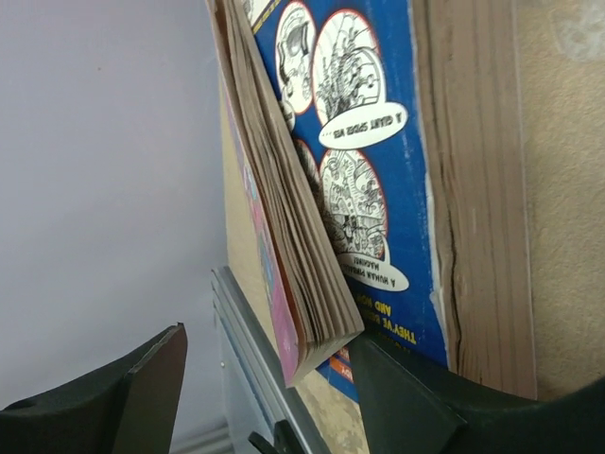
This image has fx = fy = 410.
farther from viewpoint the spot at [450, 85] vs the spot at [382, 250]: The spot at [382, 250].
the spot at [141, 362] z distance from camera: 96 millimetres.
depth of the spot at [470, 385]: 85 millimetres.
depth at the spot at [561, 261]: 105 millimetres.
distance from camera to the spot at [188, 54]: 342 millimetres.
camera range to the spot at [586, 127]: 94 millimetres.
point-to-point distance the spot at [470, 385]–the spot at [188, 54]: 339 millimetres.
